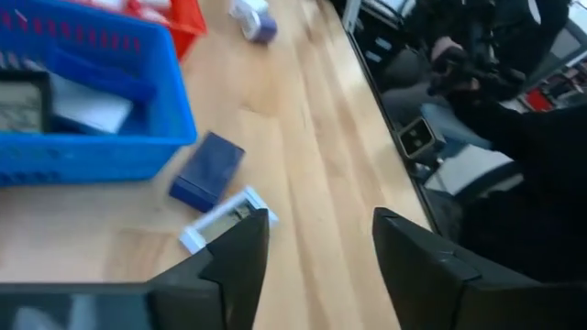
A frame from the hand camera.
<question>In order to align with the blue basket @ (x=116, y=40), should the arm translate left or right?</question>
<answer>For the blue basket @ (x=116, y=40), it's left.</answer>
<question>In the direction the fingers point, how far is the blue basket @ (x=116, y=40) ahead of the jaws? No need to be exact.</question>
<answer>14cm.</answer>
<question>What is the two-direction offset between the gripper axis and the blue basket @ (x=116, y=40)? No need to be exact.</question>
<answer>Go 14cm to the left and 7cm up.</answer>
